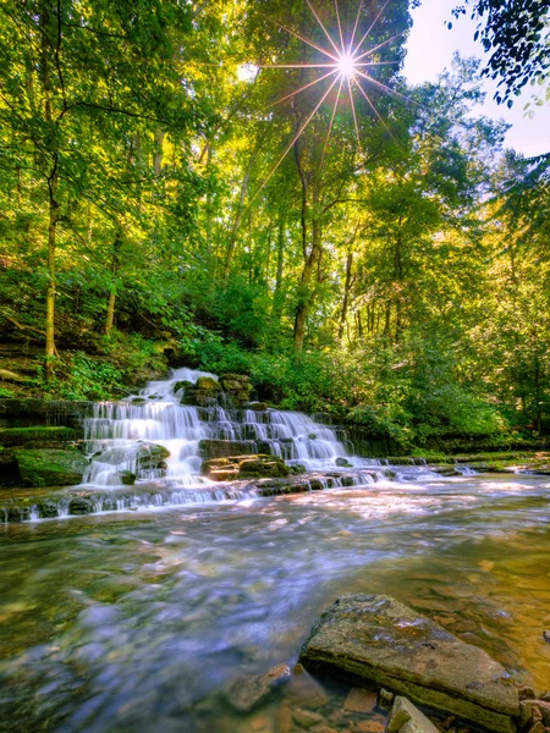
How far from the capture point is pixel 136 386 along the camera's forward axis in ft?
40.4

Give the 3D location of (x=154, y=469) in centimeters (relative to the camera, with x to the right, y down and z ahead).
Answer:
(-278, 239, 774)

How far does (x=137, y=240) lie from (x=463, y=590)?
837 cm

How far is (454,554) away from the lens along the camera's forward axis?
142 inches

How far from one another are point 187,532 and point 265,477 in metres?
3.67

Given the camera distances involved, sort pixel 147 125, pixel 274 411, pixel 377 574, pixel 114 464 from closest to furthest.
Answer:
pixel 377 574 → pixel 147 125 → pixel 114 464 → pixel 274 411

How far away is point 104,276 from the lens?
6738mm

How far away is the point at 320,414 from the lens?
1320cm

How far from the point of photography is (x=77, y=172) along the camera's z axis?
509 cm

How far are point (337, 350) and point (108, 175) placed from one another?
39.7 feet

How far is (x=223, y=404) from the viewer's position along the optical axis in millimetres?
11672

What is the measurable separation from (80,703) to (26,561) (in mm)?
2349

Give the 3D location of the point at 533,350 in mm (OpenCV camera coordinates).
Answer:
(11012, -703, 14266)

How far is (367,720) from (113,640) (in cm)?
166

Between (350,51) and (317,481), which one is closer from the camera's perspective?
(317,481)

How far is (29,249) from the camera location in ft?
34.5

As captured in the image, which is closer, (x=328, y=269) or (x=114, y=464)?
(x=114, y=464)

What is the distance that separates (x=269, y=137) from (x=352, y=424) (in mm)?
14437

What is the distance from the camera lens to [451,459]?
11.8m

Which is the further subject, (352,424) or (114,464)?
(352,424)

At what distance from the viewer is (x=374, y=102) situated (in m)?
14.6

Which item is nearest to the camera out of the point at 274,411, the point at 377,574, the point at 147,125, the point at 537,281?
the point at 377,574

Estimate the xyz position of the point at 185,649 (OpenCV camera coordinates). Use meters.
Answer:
(-0.58, 1.83, 2.17)
